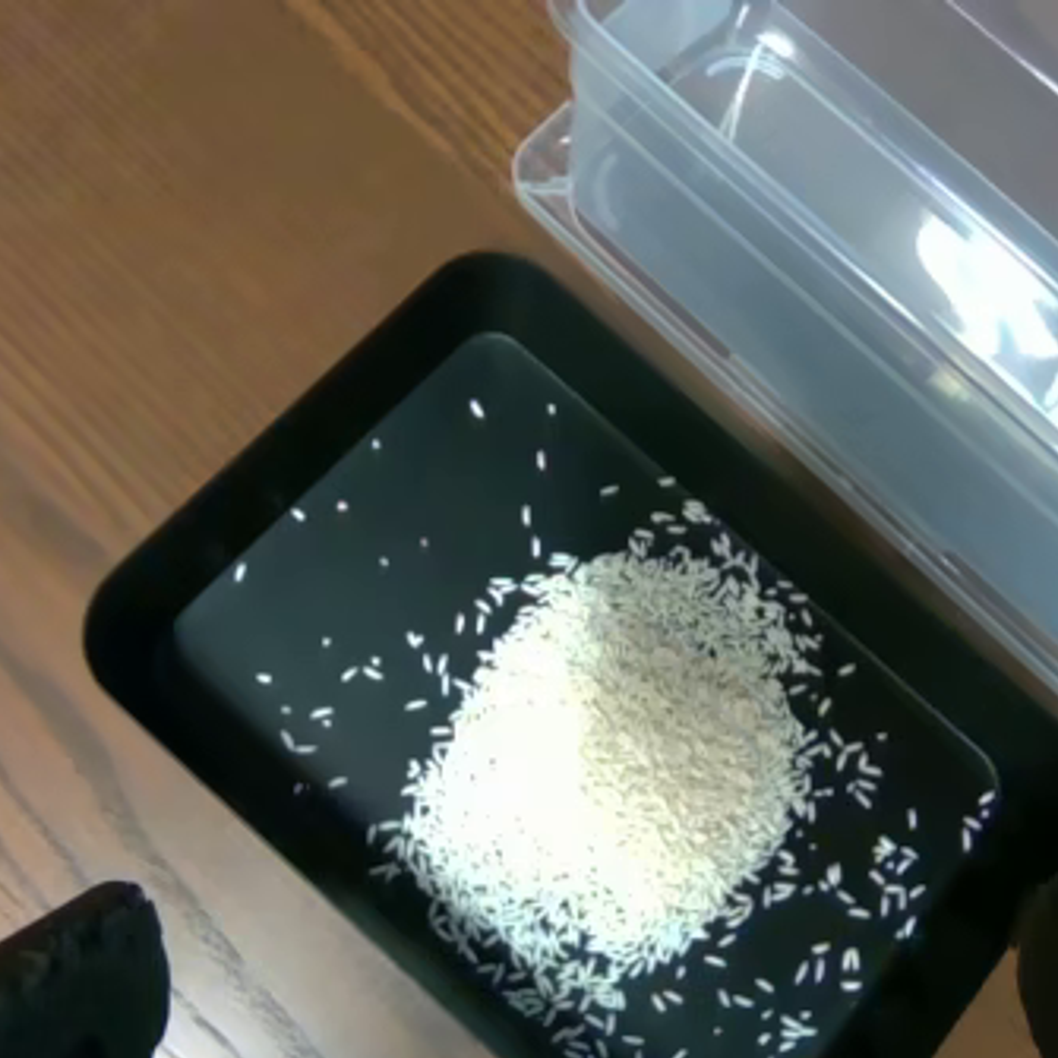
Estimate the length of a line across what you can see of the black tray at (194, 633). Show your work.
Actual size ≈ 28.3 cm
Edge pixels: (265, 431), (943, 1038)
Size in pixels = √((943 − 265)² + (1038 − 431)²) = 910 px
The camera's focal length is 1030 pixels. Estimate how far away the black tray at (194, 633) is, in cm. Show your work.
Depth = focal length × actual size / size in pixels = 1030 × 28.3 / 910 = 32.0 cm
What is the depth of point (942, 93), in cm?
38.0
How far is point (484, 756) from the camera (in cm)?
33.5
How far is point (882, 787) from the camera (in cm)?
34.9
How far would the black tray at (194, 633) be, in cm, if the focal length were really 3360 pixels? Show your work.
Depth = focal length × actual size / size in pixels = 3360 × 28.3 / 910 = 104.5 cm
